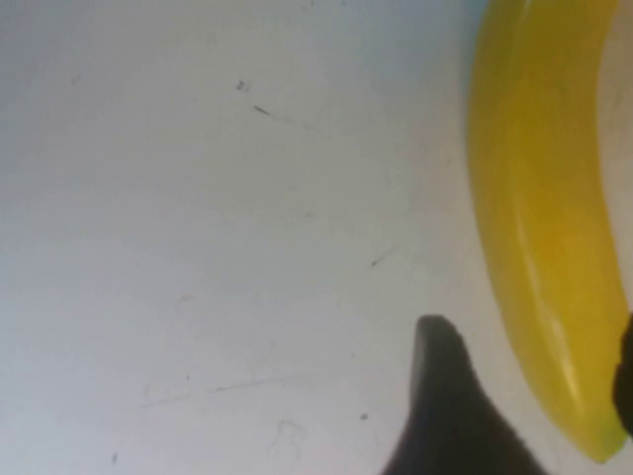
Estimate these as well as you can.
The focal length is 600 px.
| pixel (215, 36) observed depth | 9 inches |
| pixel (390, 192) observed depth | 9 inches |
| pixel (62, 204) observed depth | 9 inches |
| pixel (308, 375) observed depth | 9 inches |
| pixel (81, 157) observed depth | 9 inches |
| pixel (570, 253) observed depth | 7 inches |
